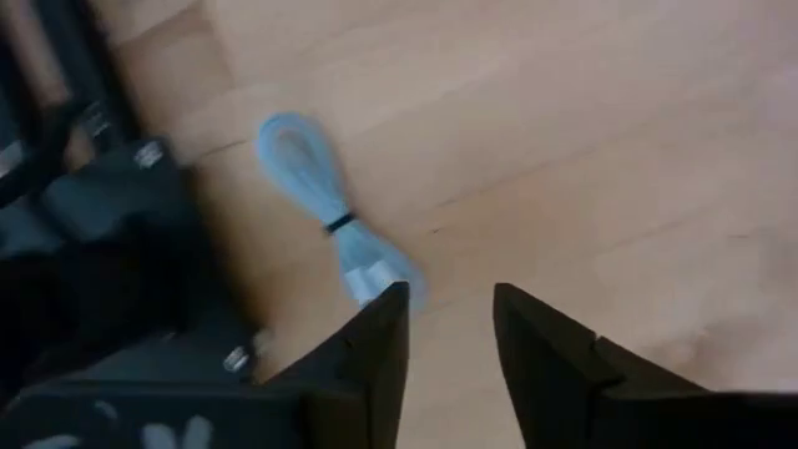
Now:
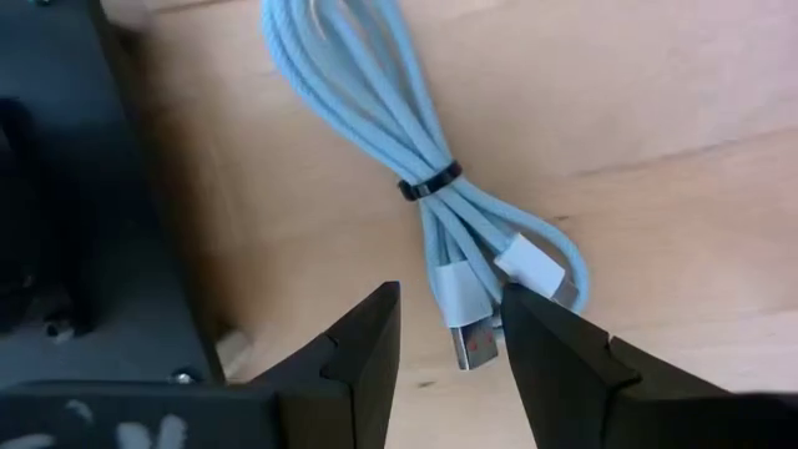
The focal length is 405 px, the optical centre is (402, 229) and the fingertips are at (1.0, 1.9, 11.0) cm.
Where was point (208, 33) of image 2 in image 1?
[228, 161]
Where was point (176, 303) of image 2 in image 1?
[229, 312]
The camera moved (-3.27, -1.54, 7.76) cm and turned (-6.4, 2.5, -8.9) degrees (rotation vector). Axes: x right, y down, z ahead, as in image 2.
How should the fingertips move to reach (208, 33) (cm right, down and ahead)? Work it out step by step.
Match in image 1: (228, 161)
Lens distortion: small
Without the rotation = (228, 161) rotated by (6.4, -2.5, 8.9) degrees = (218, 83)
Disparity in y = 83 − 33 = 50 px
Pixels from centre = 83 − 229 = -146 px
Depth = (focal length × move down − pixels from centre × move ahead) ÷ disparity = (405 × (-1.54) − (-146) × 7.76) ÷ 50 = (-623.7 − (-1132.96)) ÷ 50 = 509.26 ÷ 50 = 10.2 cm
Right of the camera = (x − centre x) × depth ÷ focal length = (208 − 402) × 10.2 ÷ 405 = -4.9 cm
Down from the camera = (y − centre y) × depth ÷ focal length = (33 − 229) × 10.2 ÷ 405 = -4.9 cm
Offset = (right, down, depth) − fingertips = (-4.9, -4.9, 10.2) − (1.0, 1.9, 11.0) = (-5.9, -6.8, -0.8) cm
Between the fingers? no
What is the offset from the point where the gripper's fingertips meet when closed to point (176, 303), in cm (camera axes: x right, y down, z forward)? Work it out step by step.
Match in image 1: (229, 312)
Lens distortion: small
Without the rotation = (229, 312) rotated by (6.4, -2.5, 8.9) degrees = (203, 238)
Disparity in y = 238 − 303 = -65 px
Pixels from centre = 238 − 229 = 9 px
Depth = (focal length × move down − pixels from centre × move ahead) ÷ disparity = (405 × (-1.54) − 9 × 7.76) ÷ (-65) = (-623.7 − 69.84) ÷ (-65) = -693.54 ÷ (-65) = 10.7 cm
Right of the camera = (x − centre x) × depth ÷ focal length = (176 − 402) × 10.7 ÷ 405 = -6.0 cm
Down from the camera = (y − centre y) × depth ÷ focal length = (303 − 229) × 10.7 ÷ 405 = 2.0 cm
Offset = (right, down, depth) − fingertips = (-6.0, 2.0, 10.7) − (1.0, 1.9, 11.0) = (-7.0, 0.1, -0.3) cm
Between the fingers? no
